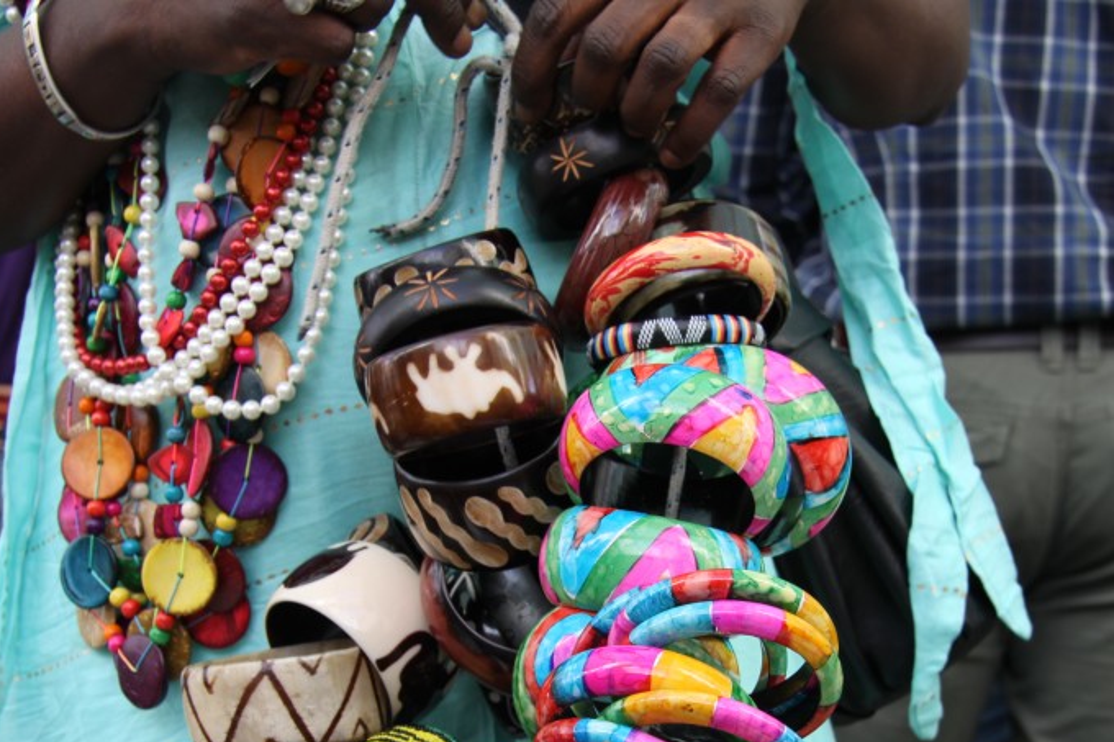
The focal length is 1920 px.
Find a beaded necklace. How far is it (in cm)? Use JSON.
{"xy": [185, 367], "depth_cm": 80.7}
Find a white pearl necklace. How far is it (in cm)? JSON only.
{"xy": [240, 287], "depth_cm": 81.0}
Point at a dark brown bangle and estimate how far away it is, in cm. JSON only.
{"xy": [466, 385], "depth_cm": 71.1}
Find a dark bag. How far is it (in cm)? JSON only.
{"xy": [864, 538], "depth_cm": 86.7}
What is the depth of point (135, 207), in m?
0.832
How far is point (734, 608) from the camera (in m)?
0.657
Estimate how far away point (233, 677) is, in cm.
74.8
